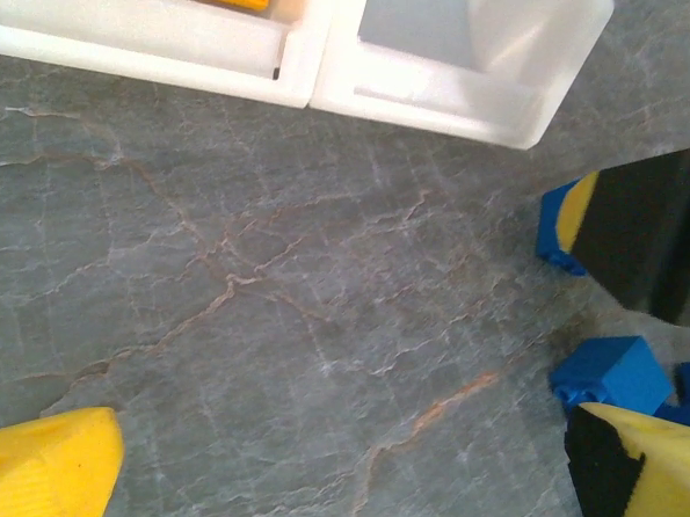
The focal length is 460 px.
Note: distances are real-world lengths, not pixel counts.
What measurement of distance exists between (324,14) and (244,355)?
5.17 inches

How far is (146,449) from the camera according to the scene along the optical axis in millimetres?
160

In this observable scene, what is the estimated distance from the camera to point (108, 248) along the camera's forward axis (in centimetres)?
16.9

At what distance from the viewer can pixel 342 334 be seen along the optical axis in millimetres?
199

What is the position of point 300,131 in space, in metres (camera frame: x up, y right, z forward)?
(0.059, -0.021, 0.212)

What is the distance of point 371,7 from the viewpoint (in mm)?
243

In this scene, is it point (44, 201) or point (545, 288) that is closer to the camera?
point (44, 201)

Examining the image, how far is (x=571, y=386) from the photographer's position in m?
0.23

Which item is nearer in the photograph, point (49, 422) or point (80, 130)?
point (49, 422)

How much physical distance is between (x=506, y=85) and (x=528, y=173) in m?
0.07

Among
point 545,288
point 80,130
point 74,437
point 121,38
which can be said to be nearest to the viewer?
point 74,437

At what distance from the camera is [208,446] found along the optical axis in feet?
0.55

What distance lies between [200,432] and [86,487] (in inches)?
3.48

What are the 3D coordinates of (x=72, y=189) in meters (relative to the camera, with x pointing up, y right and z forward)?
(0.026, -0.102, 0.168)

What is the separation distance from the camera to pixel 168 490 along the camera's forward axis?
0.16 meters

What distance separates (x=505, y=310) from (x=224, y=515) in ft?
0.53

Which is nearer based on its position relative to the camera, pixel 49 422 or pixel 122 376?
pixel 49 422

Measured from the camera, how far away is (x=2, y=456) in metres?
0.07

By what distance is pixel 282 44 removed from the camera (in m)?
0.17

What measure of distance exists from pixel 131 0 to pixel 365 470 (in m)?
0.20

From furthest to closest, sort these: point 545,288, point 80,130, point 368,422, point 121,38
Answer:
point 545,288 > point 368,422 > point 80,130 > point 121,38

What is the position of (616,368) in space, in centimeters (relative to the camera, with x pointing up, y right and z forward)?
(-5.2, 12.9, 21.7)

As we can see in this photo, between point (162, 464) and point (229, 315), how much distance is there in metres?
0.06
